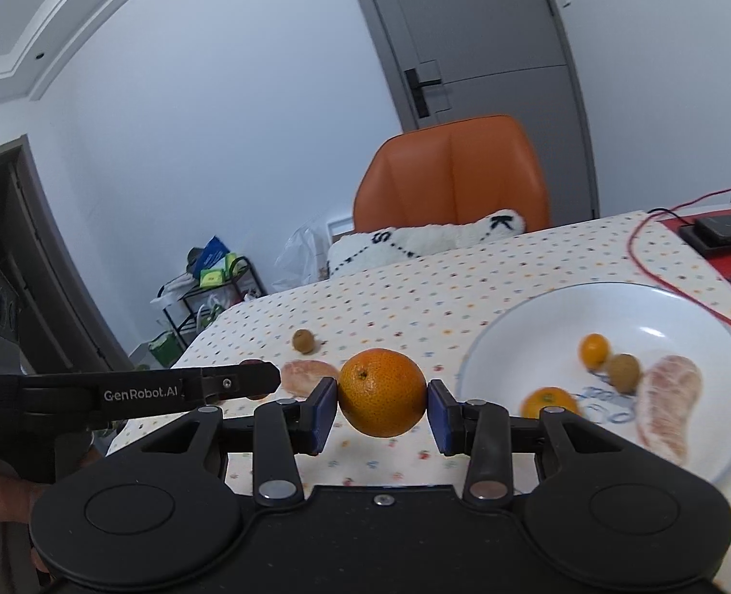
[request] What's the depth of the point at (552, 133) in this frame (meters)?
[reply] 1.388
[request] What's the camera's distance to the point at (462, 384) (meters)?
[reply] 0.221
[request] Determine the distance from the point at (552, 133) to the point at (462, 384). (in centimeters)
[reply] 163.7
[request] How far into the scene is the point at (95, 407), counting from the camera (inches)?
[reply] 4.1
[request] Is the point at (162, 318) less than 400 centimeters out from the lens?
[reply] yes
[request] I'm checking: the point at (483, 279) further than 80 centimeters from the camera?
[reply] no
